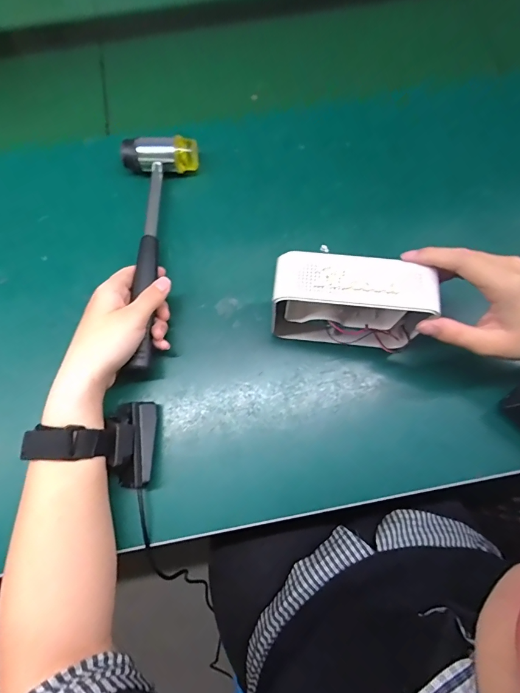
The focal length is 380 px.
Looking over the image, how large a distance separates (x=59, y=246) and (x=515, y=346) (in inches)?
17.08

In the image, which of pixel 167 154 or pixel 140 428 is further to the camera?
pixel 167 154

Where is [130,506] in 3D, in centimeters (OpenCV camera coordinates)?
(-11.3, 13.9, 32.7)

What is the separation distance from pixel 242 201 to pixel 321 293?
8.04 inches

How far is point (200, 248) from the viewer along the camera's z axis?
39.9 cm

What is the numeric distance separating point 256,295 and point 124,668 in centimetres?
31.1

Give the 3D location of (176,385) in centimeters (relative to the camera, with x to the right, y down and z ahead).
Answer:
(-8.0, 3.7, 36.3)

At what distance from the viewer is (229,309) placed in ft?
1.24

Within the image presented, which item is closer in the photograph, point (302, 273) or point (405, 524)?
point (302, 273)

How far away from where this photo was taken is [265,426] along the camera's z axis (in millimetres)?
355

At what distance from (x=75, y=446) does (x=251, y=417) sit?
149 mm

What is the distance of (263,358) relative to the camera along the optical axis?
36.7 centimetres

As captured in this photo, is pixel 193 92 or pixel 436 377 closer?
pixel 436 377

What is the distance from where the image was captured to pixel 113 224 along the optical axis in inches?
15.94

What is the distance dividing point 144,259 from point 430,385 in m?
0.30

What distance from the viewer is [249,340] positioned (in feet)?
1.22

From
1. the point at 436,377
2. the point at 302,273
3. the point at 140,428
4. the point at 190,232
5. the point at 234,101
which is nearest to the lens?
the point at 302,273

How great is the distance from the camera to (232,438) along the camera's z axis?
0.35 m

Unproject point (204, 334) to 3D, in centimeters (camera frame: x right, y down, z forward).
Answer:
(-5.5, -1.2, 37.6)

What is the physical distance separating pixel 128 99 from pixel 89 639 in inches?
25.80

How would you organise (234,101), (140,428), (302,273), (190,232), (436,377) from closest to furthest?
(302,273) < (140,428) < (436,377) < (190,232) < (234,101)

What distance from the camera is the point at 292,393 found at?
0.36 meters

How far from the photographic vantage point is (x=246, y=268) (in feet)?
1.27
